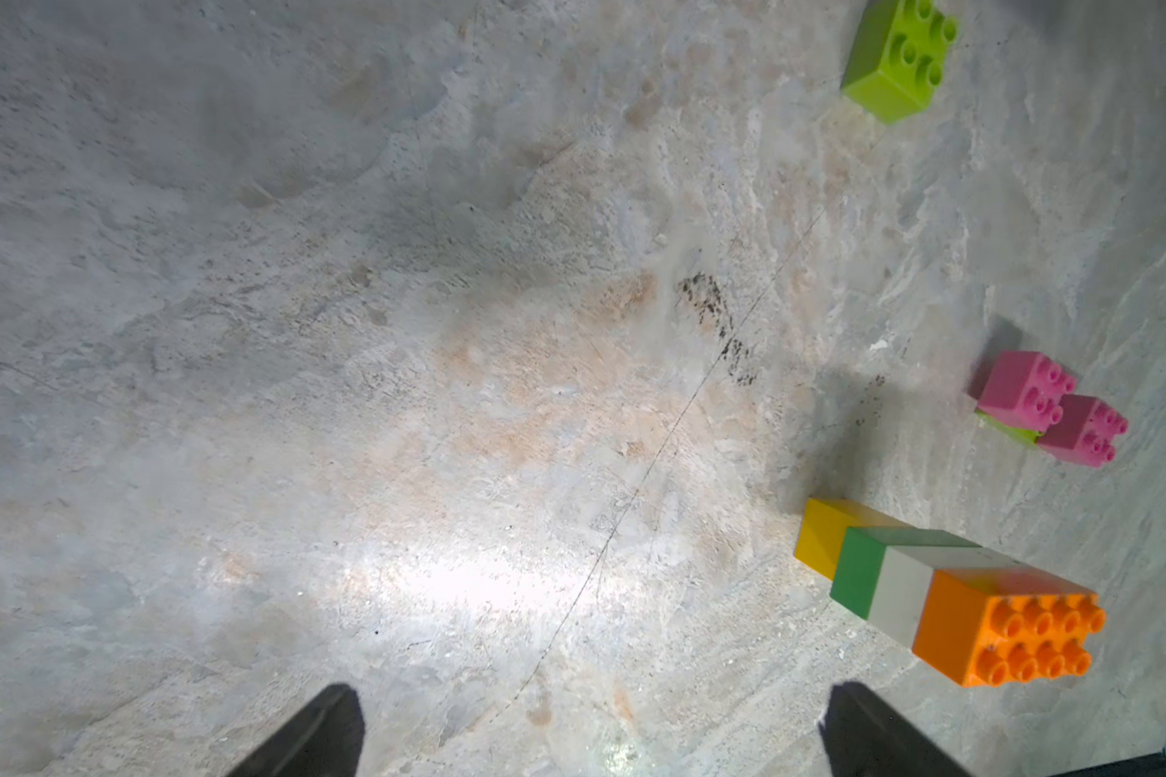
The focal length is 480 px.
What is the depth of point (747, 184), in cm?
20.1
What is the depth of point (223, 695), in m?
0.170
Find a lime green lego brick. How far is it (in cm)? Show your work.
Position in the image: (905, 37)
Opposite edges: (854, 43), (943, 73)
Apparent span = √((943 − 854)² + (73 − 43)²) = 94 px
Actual span ≈ 3.9 cm
Depth = focal length × actual span / apparent span = 480 × 3.9 / 94 = 19.9 cm
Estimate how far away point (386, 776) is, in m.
0.199
